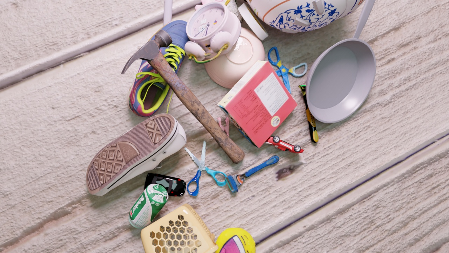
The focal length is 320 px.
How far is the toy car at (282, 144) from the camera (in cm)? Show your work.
Edges: (268, 137), (302, 152)
Real span across the line of sight ≈ 8.7 cm
Span in pixels = √((302 − 268)² + (152 − 137)²) = 37 px
Depth = focal length × real span ÷ span in pixels = 320 × 8.7 ÷ 37 = 75.2 cm
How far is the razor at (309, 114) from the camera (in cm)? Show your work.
Edges: (302, 84), (316, 142)
Real span across the line of sight ≈ 14.6 cm
Span in pixels = √((316 − 302)² + (142 − 84)²) = 60 px
Depth = focal length × real span ÷ span in pixels = 320 × 14.6 ÷ 60 = 77.9 cm
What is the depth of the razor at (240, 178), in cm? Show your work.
Edges: (228, 185), (279, 160)
Real span across the line of sight ≈ 13.4 cm
Span in pixels = √((279 − 228)² + (185 − 160)²) = 57 px
Depth = focal length × real span ÷ span in pixels = 320 × 13.4 ÷ 57 = 75.2 cm
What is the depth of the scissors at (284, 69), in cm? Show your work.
Edges: (269, 50), (303, 76)
Real span across the line of sight ≈ 10.6 cm
Span in pixels = √((303 − 269)² + (76 − 50)²) = 43 px
Depth = focal length × real span ÷ span in pixels = 320 × 10.6 ÷ 43 = 78.9 cm
